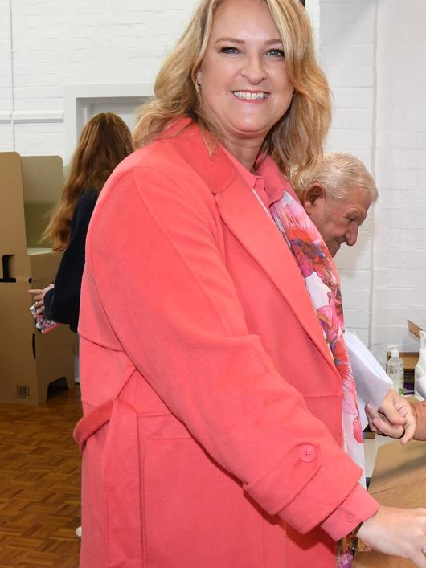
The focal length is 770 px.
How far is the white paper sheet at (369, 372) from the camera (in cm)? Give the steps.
Endpoints: (346, 331), (365, 427)
Physical size: about 18.6 cm
Size in the image = sqrt((365 - 346)^2 + (427 - 331)^2) = 98 px
Depth = focal length * physical size / size in the image = 770 * 18.6 / 98 = 146.1 cm
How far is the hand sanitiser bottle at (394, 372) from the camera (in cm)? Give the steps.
Endpoints: (392, 344), (397, 392)
Physical size: about 17.3 cm
Size in the image = sqrt((397 - 392)^2 + (392 - 344)^2) = 48 px
Depth = focal length * physical size / size in the image = 770 * 17.3 / 48 = 277.5 cm
